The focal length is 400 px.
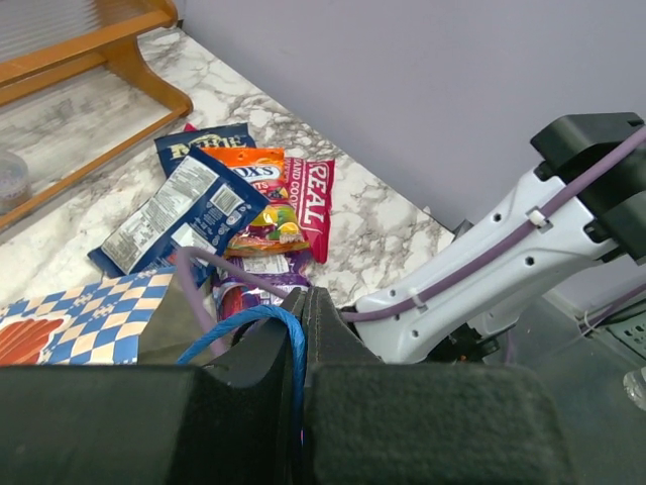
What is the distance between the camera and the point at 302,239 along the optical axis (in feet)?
1.782

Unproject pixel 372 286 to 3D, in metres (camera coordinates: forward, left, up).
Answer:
(0.621, -0.072, -0.060)

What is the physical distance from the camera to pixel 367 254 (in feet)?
2.145

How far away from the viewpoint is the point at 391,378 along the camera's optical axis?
0.107 feet

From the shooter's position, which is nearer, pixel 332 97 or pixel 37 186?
pixel 37 186

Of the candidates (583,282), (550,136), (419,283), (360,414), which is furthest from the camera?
(583,282)

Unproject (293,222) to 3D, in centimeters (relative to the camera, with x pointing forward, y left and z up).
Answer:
(54.3, 4.6, 3.4)

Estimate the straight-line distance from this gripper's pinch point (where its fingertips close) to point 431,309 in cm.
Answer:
15.9

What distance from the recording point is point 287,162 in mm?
616

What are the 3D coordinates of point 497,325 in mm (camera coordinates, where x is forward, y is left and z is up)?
(432, -187, -85)

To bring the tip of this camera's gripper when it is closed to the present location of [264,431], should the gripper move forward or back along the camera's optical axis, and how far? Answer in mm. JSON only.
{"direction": "back", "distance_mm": 96}

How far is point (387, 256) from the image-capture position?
2.189ft

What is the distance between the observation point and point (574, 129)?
0.751ft

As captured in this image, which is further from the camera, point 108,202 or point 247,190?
point 108,202

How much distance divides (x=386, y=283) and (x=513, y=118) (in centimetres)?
33.5

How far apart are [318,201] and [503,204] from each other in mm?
373

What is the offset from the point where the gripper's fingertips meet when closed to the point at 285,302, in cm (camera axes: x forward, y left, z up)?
(-2.3, 0.6, 0.1)

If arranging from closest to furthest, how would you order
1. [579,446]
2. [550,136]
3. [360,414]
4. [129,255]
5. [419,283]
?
[360,414] < [550,136] < [419,283] < [129,255] < [579,446]

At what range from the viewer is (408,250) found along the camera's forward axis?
2.280 ft

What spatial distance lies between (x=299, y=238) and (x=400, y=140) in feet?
1.115

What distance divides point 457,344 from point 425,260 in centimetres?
22.2

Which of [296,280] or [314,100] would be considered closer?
[296,280]

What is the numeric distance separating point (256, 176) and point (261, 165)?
1.09 inches

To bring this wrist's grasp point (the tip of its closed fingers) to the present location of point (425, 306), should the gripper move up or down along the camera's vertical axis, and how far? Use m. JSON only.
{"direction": "down", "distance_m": 0.024}

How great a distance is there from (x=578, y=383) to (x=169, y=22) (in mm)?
856

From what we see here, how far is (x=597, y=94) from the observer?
55.8 centimetres

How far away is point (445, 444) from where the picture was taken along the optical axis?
29 millimetres
